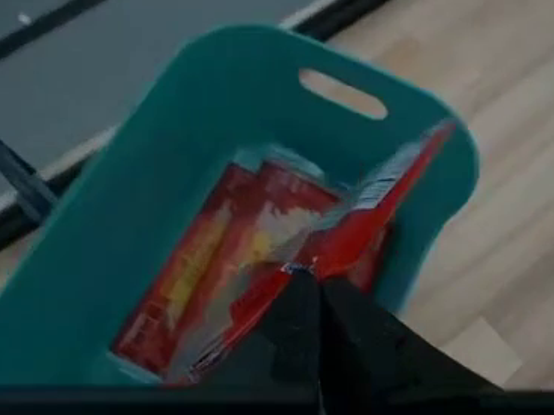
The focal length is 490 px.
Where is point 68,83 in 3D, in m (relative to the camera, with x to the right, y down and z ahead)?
(-0.588, -0.349, 1.378)

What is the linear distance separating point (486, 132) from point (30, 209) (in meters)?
0.35

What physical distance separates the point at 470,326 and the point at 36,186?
0.33 metres

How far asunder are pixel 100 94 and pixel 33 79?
0.20 m

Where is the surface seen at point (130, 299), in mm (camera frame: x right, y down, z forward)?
(-102, 64, 337)

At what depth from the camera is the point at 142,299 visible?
0.34 metres

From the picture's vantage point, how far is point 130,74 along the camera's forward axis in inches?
54.46

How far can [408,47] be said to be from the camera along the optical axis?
1.378 feet

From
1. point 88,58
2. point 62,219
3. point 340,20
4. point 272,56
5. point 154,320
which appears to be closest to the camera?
point 62,219

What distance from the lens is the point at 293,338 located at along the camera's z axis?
0.07 m

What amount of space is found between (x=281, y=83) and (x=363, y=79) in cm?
5.4

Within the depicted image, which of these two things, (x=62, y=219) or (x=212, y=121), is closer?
(x=62, y=219)

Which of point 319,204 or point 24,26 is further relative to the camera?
point 24,26

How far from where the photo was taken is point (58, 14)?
145.3 centimetres

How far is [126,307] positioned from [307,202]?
0.14m

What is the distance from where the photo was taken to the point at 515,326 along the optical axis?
0.34m

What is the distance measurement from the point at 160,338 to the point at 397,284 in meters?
0.16

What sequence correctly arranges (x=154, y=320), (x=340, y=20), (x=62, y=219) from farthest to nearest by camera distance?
(x=340, y=20), (x=154, y=320), (x=62, y=219)

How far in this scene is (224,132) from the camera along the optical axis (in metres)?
0.34

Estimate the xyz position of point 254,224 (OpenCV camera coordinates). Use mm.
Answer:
(-16, 12, 346)

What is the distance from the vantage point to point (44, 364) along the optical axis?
0.28 meters

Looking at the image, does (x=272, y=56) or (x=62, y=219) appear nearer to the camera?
(x=62, y=219)

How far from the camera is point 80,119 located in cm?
134.2
